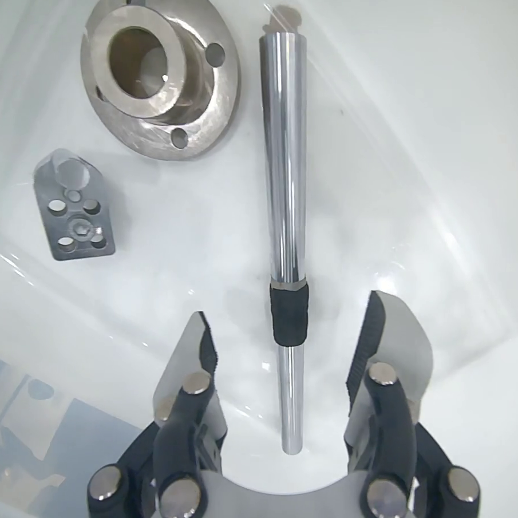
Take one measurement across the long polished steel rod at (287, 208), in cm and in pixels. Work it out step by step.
Real size ≈ 25.3 cm
Opposite edges: (281, 5), (295, 453)
Size in the image = √((295 − 281)² + (453 − 5)²) = 448 px
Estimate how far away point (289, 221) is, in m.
0.122
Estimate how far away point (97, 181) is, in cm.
11.8
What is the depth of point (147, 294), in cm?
15.1
